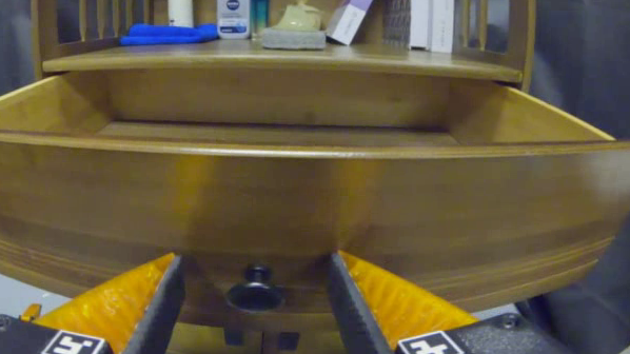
Q1. What distance separates the grey block at (294, 40) from the camera?
A1. 34.0 cm

Q2. What distance separates the small dark knob at (255, 291) from the camera?
A2. 14.0 cm

Q3. What distance separates the blue cloth at (169, 35) from the camera?
A3. 44.8 cm

Q4. What distance separates the surface at (79, 58) from the camera?
A4. 29.0 cm

Q5. What distance separates the surface at (6, 151) from the camera?
A5. 11.6 cm

